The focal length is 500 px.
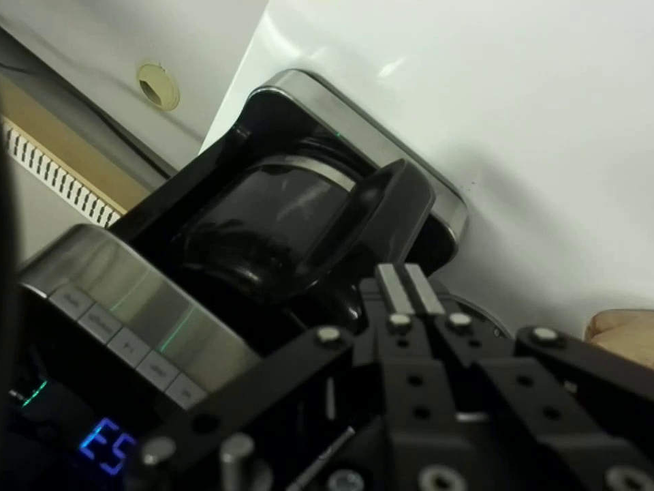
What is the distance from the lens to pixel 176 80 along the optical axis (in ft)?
2.075

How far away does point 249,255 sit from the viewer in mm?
305

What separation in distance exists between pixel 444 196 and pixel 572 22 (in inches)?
5.37

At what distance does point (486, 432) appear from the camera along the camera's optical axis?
0.094 metres

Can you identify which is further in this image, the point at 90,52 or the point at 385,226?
the point at 90,52

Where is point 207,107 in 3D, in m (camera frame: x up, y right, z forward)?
(0.176, -0.153, 0.635)

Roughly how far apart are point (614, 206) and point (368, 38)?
8.40 inches

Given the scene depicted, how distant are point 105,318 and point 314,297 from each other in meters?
0.098

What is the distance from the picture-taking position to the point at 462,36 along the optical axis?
0.340 m

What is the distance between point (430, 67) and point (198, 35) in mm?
326

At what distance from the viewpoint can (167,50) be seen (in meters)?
0.607

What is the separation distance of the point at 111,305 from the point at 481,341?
0.168 m

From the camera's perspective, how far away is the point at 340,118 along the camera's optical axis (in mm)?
380

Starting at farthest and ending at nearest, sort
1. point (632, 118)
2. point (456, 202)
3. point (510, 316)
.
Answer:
point (510, 316), point (456, 202), point (632, 118)

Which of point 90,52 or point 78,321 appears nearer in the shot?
point 78,321

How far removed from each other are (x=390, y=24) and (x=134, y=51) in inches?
16.34

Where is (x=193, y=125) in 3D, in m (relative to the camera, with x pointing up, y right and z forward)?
(0.162, -0.180, 0.667)

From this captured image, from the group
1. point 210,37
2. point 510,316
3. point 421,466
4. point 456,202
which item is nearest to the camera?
point 421,466

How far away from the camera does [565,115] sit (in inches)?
13.44

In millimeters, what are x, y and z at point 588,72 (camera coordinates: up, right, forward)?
(109, 164, 321)

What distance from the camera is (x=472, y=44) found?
1.117 ft

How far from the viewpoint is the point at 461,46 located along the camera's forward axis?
344 mm
